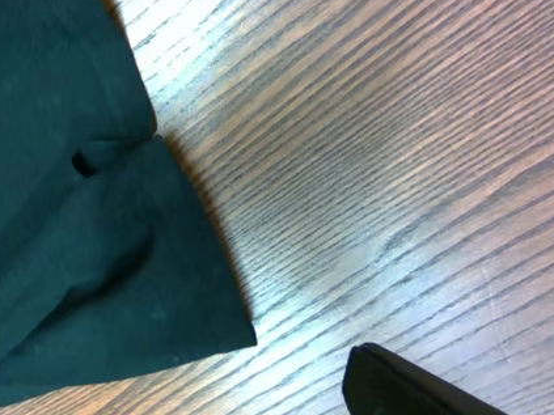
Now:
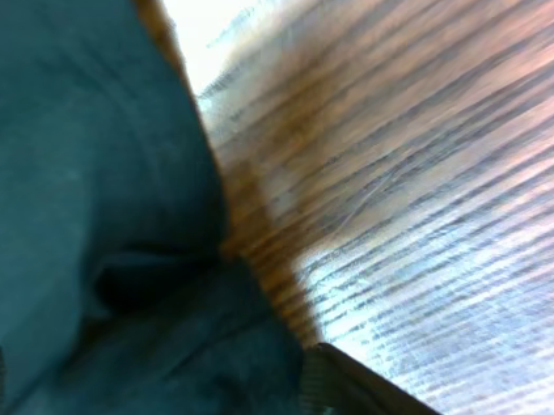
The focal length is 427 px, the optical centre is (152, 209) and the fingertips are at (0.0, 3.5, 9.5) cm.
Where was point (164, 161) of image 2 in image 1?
[114, 88]
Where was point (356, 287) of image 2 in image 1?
[232, 166]
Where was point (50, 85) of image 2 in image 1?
[46, 39]
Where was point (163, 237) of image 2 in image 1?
[110, 135]
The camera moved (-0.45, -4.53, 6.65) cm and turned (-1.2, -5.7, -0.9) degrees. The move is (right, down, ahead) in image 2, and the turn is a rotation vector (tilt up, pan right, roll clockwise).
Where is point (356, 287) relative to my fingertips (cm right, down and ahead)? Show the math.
Same point in image 1: (232, 166)
Lens distortion: small
Corrected for the turn = (232, 166) rotated by (1.2, 5.7, 0.9) degrees = (278, 157)
Shift in y = 157 - 287 = -130 px
Pixels from centre = 157 - 209 = -52 px
Depth = (focal length * move down - pixels from centre * move ahead) / shift = (427 * (-4.53) - (-52) * 6.65) / (-130) = (-1934.31 - (-345.8)) / (-130) = -1588.51 / (-130) = 12.2 cm
Right of the camera = (x - centre x) * depth / focal length = (356 - 152) * 12.2 / 427 = 5.8 cm
Down from the camera = (y - centre y) * depth / focal length = (287 - 209) * 12.2 / 427 = 2.2 cm
Offset = (right, down, depth) - fingertips = (5.8, 2.2, 12.2) - (0.0, 3.5, 9.5) = (5.8, -1.3, 2.7) cm
Between the fingers? no
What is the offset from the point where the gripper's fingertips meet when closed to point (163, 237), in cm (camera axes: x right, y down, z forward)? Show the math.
Same point in image 1: (110, 135)
Lens distortion: small
Corrected for the turn = (110, 135) rotated by (1.2, 5.7, 0.9) degrees = (154, 126)
Shift in y = 126 - 237 = -111 px
Pixels from centre = 126 - 209 = -83 px
Depth = (focal length * move down - pixels from centre * move ahead) / shift = (427 * (-4.53) - (-83) * 6.65) / (-111) = (-1934.31 - (-551.95)) / (-111) = -1382.36 / (-111) = 12.5 cm
Right of the camera = (x - centre x) * depth / focal length = (163 - 152) * 12.5 / 427 = 0.3 cm
Down from the camera = (y - centre y) * depth / focal length = (237 - 209) * 12.5 / 427 = 0.8 cm
Offset = (right, down, depth) - fingertips = (0.3, 0.8, 12.5) - (0.0, 3.5, 9.5) = (0.3, -2.7, 3.0) cm
Between the fingers? no
